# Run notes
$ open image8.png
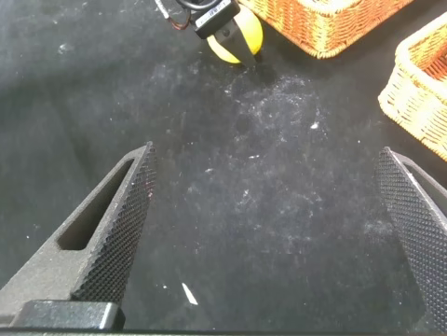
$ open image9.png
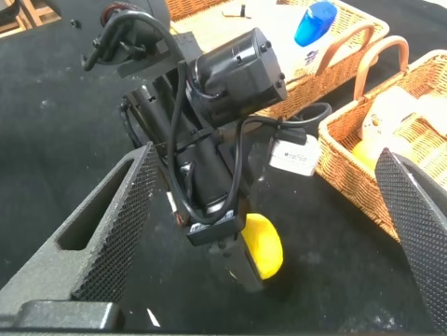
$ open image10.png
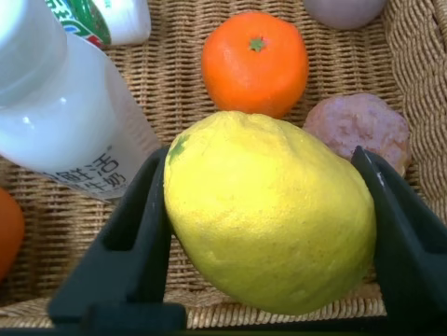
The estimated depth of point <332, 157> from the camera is 95 millimeters.
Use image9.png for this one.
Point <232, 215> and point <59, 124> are 388 millimeters apart.
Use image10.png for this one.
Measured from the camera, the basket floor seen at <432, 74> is 201 millimeters away.
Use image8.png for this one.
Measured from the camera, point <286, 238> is 279 millimeters away.
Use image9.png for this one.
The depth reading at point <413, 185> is 96 millimeters.
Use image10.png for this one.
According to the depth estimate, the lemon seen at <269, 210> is 78 millimeters from the camera.
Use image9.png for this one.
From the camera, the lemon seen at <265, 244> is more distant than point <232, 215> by 48 millimeters.
